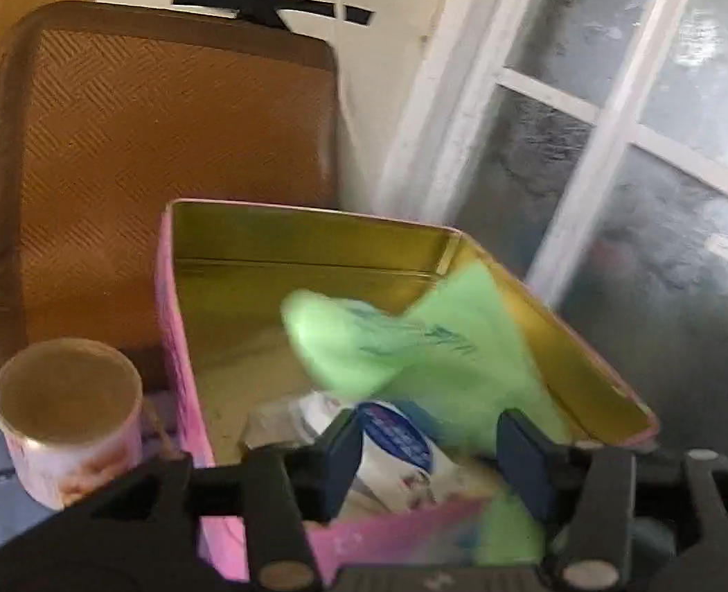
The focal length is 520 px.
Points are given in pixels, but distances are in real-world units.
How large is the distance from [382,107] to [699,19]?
0.384m

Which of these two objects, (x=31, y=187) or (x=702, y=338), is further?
(x=702, y=338)

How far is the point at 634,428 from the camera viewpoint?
0.329 meters

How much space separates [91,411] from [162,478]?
172mm

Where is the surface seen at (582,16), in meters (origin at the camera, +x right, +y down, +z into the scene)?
(0.237, -0.320, 0.486)

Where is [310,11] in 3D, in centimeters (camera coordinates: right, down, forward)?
(-6.3, -28.7, 46.8)

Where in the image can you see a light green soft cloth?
(370, 352)

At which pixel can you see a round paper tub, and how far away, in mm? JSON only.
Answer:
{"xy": [69, 414], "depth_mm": 217}

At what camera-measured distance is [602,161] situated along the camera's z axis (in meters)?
0.456

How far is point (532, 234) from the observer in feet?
1.901

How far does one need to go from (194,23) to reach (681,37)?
1.479 ft

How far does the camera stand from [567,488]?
0.088 meters

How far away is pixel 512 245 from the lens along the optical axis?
603mm

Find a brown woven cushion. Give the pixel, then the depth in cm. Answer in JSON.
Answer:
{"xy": [149, 158], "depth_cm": 40.4}

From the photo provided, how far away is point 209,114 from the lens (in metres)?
0.426

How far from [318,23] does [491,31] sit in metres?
0.223

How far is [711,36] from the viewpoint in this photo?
14.13 inches

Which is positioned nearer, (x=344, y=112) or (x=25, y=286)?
(x=25, y=286)

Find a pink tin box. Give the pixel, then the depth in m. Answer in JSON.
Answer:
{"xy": [176, 352], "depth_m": 0.272}

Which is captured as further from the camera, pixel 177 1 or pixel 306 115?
pixel 306 115

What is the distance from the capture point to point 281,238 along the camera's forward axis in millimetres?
453
